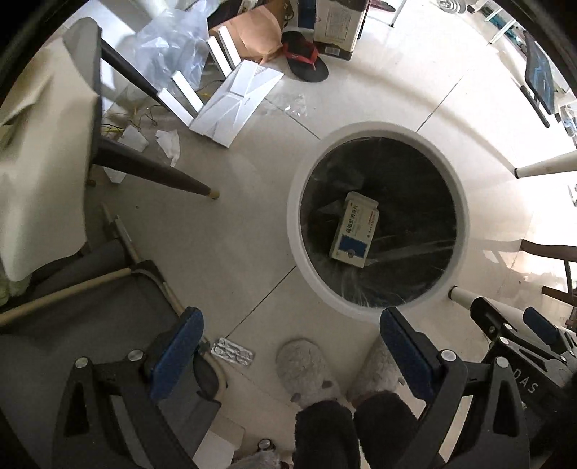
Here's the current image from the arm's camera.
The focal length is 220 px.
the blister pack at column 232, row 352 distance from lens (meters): 0.535
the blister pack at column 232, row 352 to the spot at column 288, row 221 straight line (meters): 0.456
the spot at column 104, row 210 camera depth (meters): 0.514
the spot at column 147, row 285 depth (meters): 0.483
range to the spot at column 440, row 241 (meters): 0.277
